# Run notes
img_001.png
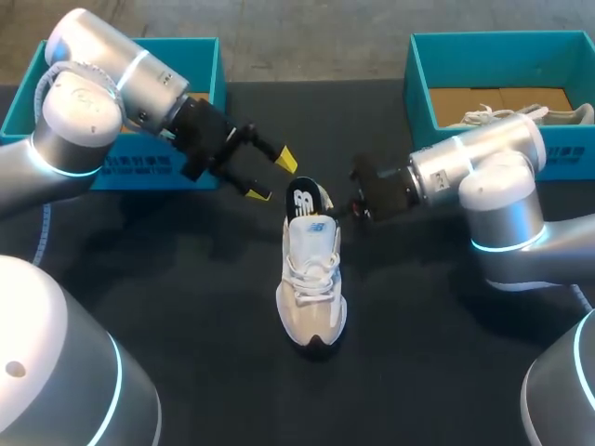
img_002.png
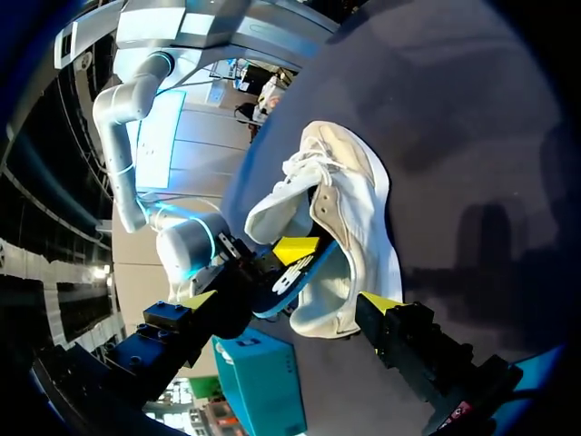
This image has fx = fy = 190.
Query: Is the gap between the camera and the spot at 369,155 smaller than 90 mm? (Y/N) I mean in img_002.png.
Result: N
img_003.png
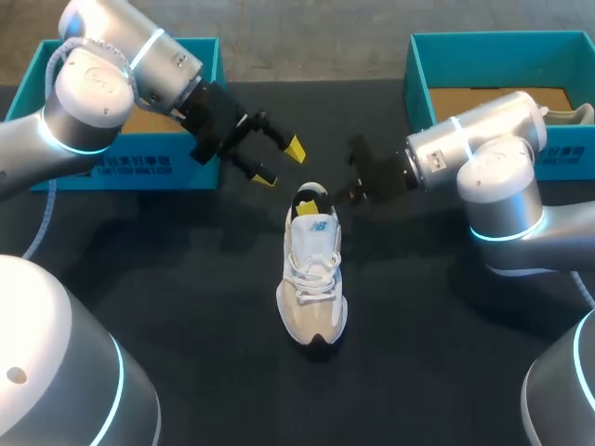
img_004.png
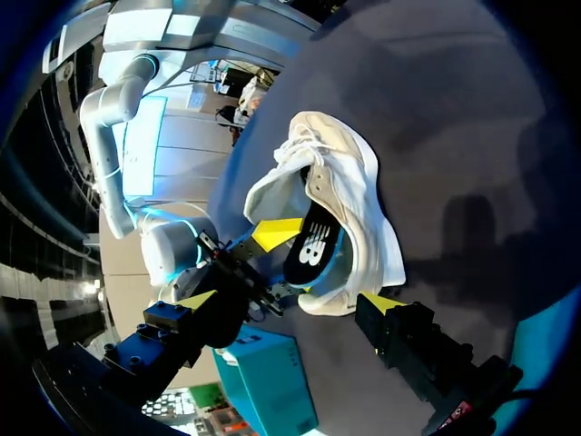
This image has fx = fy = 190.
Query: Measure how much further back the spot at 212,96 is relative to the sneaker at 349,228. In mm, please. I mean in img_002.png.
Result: 2222
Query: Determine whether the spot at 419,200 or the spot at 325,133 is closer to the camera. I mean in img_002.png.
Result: spot at 419,200
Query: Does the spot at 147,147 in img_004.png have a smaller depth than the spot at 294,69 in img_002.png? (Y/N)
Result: N
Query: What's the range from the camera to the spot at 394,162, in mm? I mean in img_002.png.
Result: 202
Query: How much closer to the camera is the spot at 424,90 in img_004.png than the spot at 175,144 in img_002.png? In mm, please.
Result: 1914
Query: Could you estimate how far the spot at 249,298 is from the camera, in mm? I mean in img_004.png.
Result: 197
